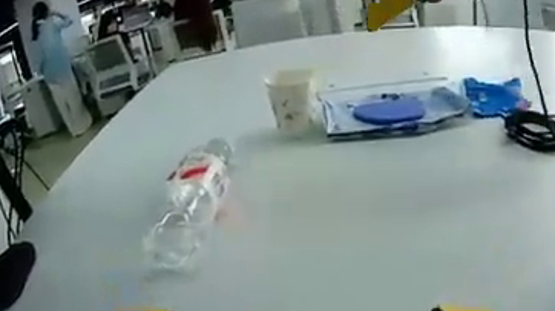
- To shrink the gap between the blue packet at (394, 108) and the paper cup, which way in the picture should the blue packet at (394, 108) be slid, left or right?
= left
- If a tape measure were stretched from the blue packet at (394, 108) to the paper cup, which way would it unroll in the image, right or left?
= left
